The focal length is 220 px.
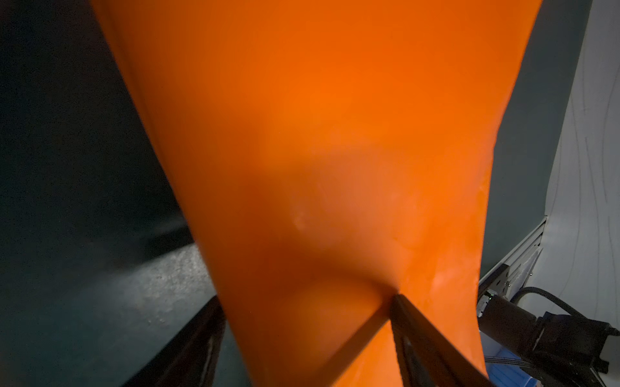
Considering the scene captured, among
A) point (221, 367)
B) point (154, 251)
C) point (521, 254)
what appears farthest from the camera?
point (521, 254)

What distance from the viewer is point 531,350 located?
1.001 ft

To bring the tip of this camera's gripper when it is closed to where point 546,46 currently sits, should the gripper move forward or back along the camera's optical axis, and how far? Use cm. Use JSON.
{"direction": "forward", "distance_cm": 18.0}

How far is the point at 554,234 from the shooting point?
466 millimetres

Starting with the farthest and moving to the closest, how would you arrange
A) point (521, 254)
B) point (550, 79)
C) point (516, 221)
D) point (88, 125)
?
point (521, 254) → point (516, 221) → point (550, 79) → point (88, 125)

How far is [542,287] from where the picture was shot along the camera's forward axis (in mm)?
501

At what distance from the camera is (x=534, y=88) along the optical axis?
28.4cm

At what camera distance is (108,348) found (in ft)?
0.349

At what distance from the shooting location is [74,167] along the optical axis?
3.39 inches

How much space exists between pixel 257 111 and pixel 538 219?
632 mm

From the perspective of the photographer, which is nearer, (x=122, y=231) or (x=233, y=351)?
(x=122, y=231)

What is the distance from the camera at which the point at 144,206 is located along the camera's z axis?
0.330 ft

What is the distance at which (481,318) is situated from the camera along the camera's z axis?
0.343 meters

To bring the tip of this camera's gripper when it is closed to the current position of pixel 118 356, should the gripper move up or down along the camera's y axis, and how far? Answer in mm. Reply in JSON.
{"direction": "down", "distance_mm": 30}

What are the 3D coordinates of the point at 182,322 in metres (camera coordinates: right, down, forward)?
(-0.070, 0.072, 0.122)

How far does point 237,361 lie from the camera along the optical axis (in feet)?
0.480

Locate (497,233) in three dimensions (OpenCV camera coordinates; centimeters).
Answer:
(30.0, 6.8, 34.1)

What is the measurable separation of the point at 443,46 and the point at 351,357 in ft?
0.367

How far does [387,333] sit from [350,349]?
1.9 centimetres

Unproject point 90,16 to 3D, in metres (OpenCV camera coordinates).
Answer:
(-0.080, -0.059, 0.079)

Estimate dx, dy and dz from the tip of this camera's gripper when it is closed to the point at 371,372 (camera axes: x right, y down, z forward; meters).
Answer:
(0.029, 0.026, 0.002)

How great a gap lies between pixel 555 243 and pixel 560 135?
0.225 metres

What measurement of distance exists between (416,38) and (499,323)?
44.8 cm

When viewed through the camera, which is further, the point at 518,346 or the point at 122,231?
the point at 518,346

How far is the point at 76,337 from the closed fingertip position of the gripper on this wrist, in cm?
10.6

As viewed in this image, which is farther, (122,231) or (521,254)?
(521,254)

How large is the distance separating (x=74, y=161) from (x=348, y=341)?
5.10 inches
